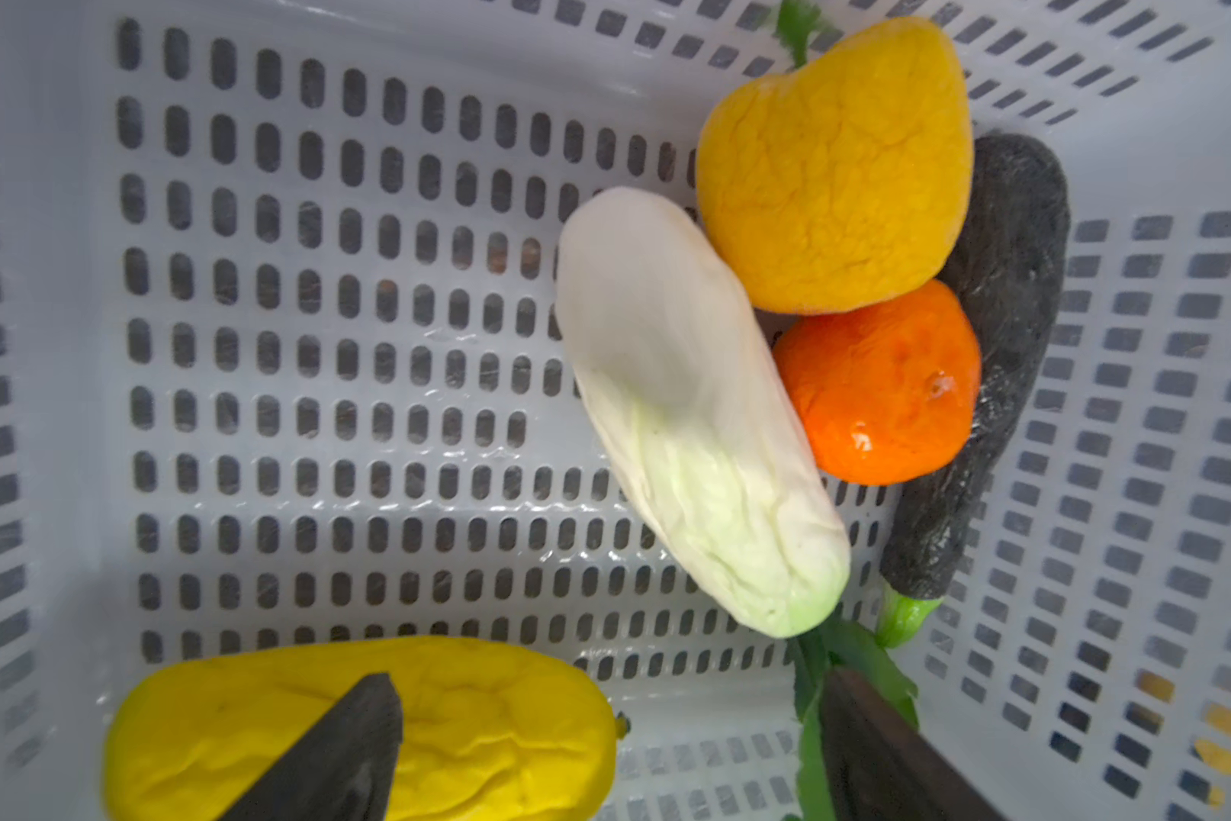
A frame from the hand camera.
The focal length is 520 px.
Q1. With x set to the long yellow fruit at <506, 758>'s center column, would img[:, x:] contain the dark eggplant at <1004, 265>'s center?
A1. Yes.

Q2. Which way would you flick the white vegetable at <694, 417>, right or left from the camera's view, to widen its gap to the dark eggplant at <1004, 265>?
A2. Left.

Q3. Nudging the white basket at <120, 421> so it sits further from the image's vertical centre line means moving it which way, right or left?
A3. Left.

Q4. Scanning upward from the bottom edge of the image, which of the long yellow fruit at <506, 758> or the dark eggplant at <1004, 265> do you hit first?
A4. The long yellow fruit.

Q5. If fog creeps into the image from the bottom edge, which of the white vegetable at <694, 417> or the dark eggplant at <1004, 265> is swallowed first?
A5. The white vegetable.

Q6. With the camera turned upside down around its lens axis, which side of the white vegetable at <694, 417> would the long yellow fruit at <506, 758> be on, left or right?
A6. Right.

